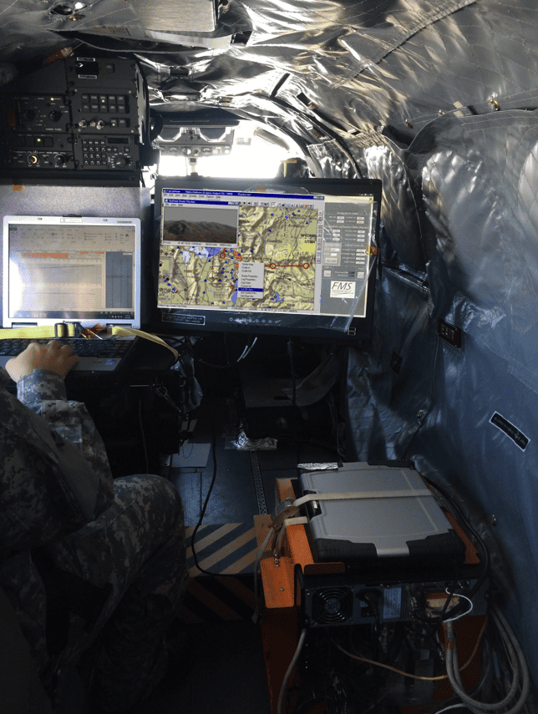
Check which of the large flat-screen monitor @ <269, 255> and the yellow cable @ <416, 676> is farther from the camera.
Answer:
The large flat-screen monitor.
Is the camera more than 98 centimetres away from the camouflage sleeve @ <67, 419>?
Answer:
Yes.
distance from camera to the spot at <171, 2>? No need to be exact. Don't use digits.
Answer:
One hundred fifty-three centimetres.
